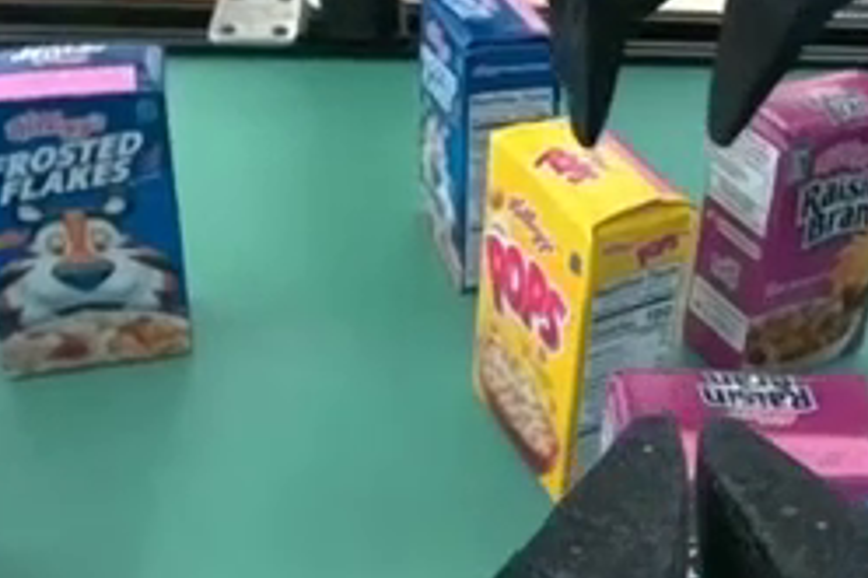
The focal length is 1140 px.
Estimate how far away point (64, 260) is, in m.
0.42
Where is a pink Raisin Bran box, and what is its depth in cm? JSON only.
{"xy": [806, 180], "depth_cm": 43.1}
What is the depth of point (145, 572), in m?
0.38
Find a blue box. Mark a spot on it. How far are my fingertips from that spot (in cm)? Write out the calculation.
Where the fingertips would meet: at (692, 464), depth: about 11.0 cm
Blue box: at (61, 148), depth: about 39.8 cm
Ahead = object depth - fingertip depth = 39.8 - 11.0 = 28.8 cm
Right of the fingertips: about -19.5 cm
Down from the fingertips: about -6.0 cm
Straight-line distance = sqrt(ahead^2 + right^2 + down^2) = sqrt(28.8^2 + (-19.5)^2 + (-6.0)^2) = 35.3 cm
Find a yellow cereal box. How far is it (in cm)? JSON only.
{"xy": [589, 225], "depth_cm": 35.3}
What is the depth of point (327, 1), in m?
0.67
